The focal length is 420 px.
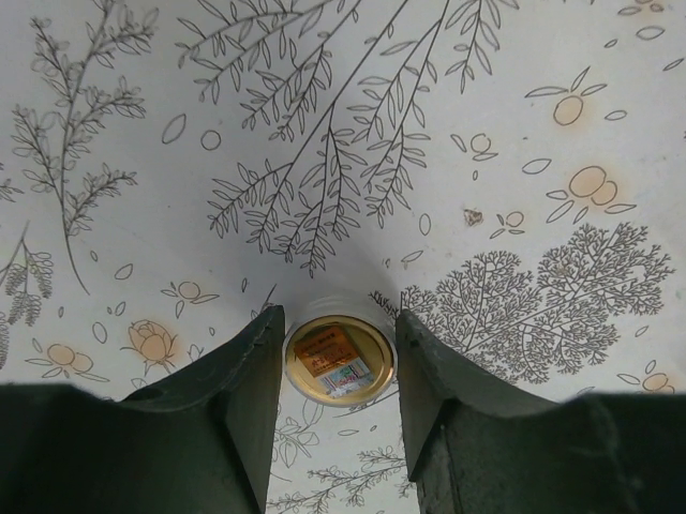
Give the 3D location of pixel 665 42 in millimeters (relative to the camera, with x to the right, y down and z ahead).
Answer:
(89, -61, 115)

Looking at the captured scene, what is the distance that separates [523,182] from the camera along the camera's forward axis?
0.435 ft

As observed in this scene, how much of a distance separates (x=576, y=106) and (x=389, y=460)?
4.47 inches

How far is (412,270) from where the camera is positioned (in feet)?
0.48

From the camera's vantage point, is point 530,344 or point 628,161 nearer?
point 628,161

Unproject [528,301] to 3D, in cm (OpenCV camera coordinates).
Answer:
(6.7, 1.5, 15.2)

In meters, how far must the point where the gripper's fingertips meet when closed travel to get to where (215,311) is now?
0.05

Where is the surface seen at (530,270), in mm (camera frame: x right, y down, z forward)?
(65, 3, 146)

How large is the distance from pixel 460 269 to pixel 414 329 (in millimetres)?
39

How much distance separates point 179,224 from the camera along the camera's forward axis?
14.0 cm

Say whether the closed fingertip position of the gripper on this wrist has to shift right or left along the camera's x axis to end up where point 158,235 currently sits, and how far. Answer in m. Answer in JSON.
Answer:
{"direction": "left", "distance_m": 0.062}

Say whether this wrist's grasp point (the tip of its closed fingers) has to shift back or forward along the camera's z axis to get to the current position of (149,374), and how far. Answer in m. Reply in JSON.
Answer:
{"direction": "forward", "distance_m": 0.020}

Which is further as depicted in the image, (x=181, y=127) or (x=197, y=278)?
(x=197, y=278)

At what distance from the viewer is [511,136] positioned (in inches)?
4.98

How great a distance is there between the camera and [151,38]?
0.12m

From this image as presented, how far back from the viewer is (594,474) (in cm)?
3.1

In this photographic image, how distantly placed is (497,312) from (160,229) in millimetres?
123

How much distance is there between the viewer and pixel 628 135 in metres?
0.13

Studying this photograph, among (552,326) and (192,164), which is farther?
(552,326)

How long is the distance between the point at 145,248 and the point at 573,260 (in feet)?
0.49

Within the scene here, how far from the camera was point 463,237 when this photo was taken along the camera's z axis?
14.1cm

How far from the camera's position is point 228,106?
0.405ft

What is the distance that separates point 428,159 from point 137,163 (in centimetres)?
9.1

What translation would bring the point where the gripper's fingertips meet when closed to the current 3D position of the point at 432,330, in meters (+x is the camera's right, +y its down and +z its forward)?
(0.035, 0.007, 0.009)

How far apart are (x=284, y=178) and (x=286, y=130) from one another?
15 millimetres
